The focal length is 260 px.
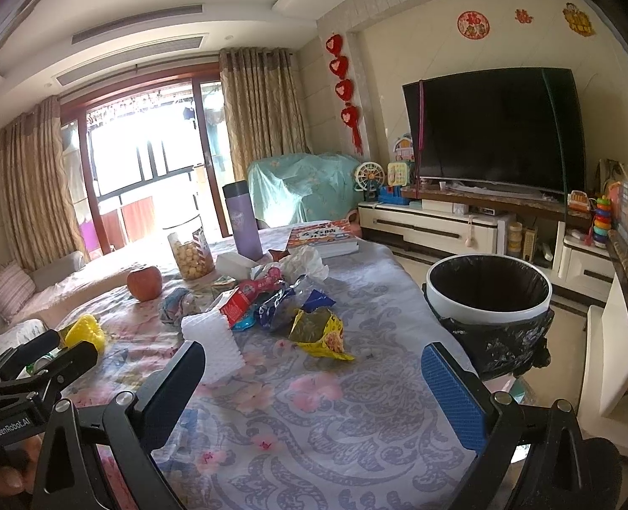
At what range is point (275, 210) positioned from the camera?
7.260 feet

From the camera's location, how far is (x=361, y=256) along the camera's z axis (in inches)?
20.98

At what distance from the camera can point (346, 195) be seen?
203.9cm

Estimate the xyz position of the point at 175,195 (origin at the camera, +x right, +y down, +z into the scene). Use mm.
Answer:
(-2072, -920, 3424)

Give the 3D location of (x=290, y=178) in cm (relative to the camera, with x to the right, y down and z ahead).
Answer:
(-20.1, -66.1, 216.0)

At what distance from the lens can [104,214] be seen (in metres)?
2.628

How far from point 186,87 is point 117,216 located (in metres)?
1.943

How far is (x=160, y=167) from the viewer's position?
318.6 cm

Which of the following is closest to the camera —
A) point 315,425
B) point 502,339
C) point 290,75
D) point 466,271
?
point 315,425

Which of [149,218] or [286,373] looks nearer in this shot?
[286,373]

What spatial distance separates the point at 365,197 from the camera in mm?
2073

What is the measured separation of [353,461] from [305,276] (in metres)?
0.249

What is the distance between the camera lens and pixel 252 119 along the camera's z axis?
241.7 cm

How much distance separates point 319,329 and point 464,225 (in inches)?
54.51

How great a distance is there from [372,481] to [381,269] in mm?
358

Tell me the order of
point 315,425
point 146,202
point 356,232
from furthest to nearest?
point 146,202 → point 356,232 → point 315,425

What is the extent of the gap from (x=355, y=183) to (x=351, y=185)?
4.4 centimetres

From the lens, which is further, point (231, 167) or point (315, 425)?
point (231, 167)

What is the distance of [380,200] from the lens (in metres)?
1.955

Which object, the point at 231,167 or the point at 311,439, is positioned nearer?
the point at 311,439

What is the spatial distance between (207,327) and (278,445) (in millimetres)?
159

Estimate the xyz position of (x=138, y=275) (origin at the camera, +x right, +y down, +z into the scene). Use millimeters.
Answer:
(-398, 42, 489)

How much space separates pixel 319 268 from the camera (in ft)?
1.402
